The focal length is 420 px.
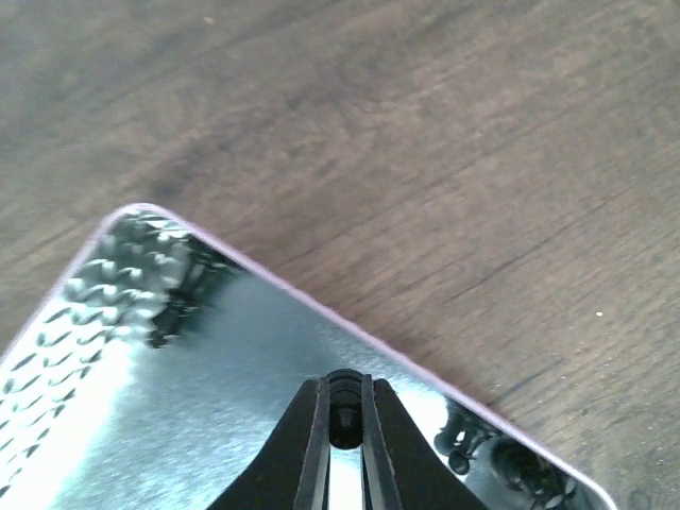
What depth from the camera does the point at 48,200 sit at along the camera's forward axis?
0.183 m

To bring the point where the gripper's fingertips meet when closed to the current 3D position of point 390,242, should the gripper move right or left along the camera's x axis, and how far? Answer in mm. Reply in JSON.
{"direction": "right", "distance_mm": 20}

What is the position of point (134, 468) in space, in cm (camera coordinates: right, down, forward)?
(-7.9, 8.3, 16.0)

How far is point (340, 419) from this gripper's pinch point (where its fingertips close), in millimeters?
8

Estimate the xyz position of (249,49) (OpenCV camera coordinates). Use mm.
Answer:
(-41, -95, 191)

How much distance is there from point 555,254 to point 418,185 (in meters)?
0.062

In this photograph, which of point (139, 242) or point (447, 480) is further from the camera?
point (139, 242)

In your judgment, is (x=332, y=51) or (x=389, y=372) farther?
(x=332, y=51)

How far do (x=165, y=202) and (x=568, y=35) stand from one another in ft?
0.635

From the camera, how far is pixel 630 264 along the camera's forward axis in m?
0.164

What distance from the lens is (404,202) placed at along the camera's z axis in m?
0.174

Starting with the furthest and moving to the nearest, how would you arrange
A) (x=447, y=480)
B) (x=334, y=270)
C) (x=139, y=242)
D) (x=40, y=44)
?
(x=40, y=44) > (x=334, y=270) > (x=139, y=242) > (x=447, y=480)

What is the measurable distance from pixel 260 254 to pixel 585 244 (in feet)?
0.436

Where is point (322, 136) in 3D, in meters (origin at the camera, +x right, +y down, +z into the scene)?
(-0.007, -0.052, 0.181)

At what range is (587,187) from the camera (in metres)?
0.171

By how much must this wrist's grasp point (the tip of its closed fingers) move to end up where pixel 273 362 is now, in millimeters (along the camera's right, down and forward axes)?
(-27, 8, 69)

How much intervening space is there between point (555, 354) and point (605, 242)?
5.0cm

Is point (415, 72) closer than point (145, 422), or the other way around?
point (145, 422)

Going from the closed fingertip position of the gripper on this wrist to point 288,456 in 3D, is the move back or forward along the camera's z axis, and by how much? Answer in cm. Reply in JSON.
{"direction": "back", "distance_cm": 3.4}

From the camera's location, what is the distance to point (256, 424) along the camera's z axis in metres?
0.161

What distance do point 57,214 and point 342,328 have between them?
13.6cm

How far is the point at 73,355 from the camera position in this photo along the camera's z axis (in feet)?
0.492

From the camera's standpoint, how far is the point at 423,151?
0.177 m

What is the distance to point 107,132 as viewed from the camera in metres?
0.188

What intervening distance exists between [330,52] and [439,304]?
0.402 ft

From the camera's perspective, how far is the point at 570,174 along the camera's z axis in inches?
6.77

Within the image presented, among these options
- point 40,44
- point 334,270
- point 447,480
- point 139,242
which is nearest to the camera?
point 447,480
